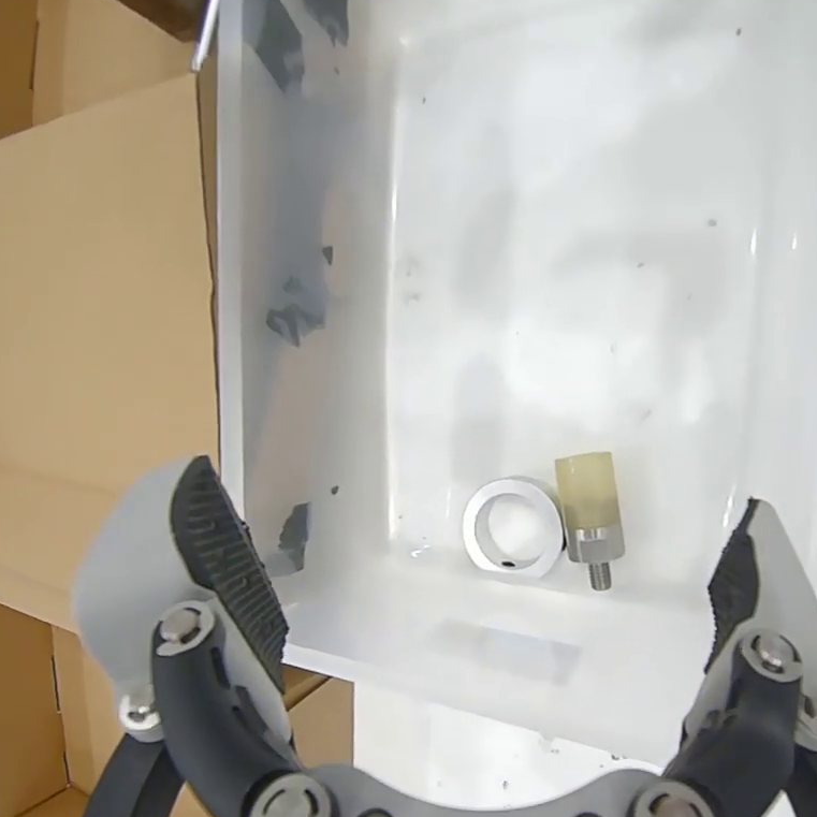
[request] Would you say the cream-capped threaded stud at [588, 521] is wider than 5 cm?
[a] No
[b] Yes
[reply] [a] No
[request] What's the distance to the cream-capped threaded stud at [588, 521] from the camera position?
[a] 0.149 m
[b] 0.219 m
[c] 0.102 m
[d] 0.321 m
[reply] [b] 0.219 m
